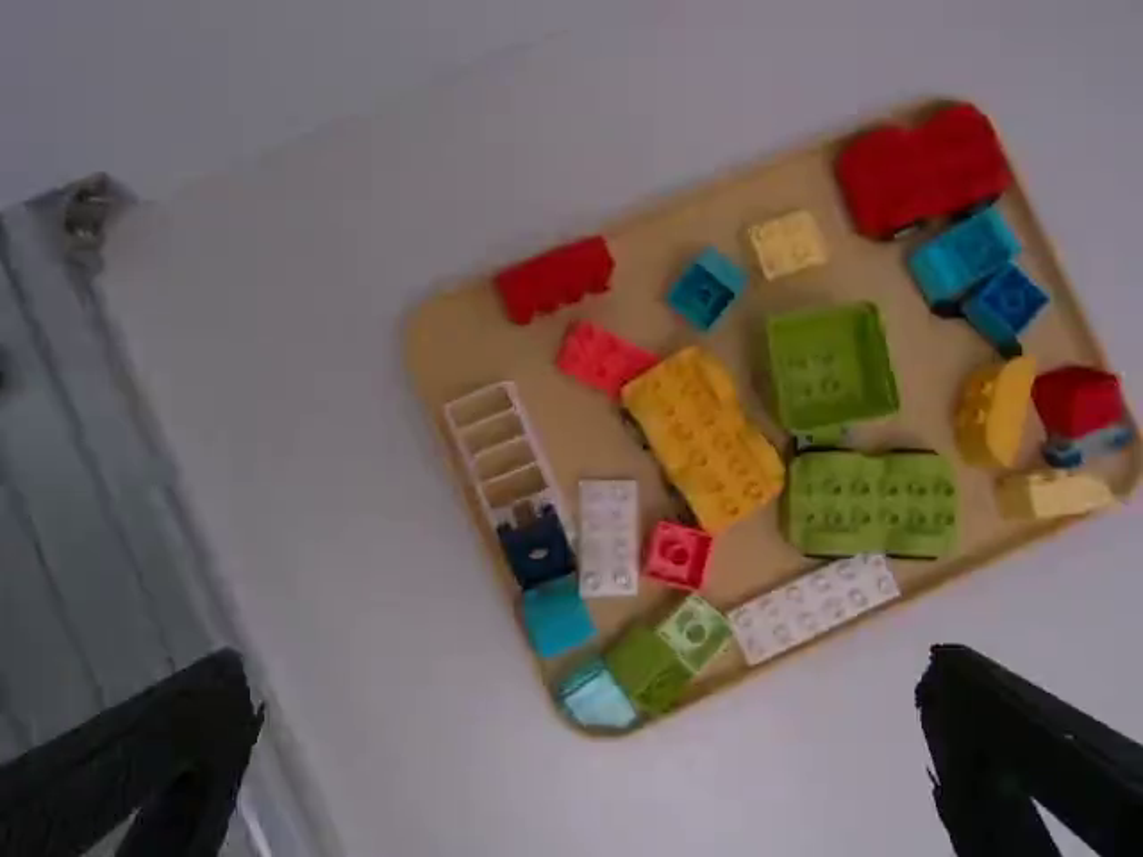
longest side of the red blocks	4.6 cm
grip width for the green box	6.5 cm
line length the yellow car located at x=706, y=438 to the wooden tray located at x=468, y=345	14.5 cm
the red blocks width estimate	3.3 cm
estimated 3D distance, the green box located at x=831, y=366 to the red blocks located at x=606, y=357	12.6 cm
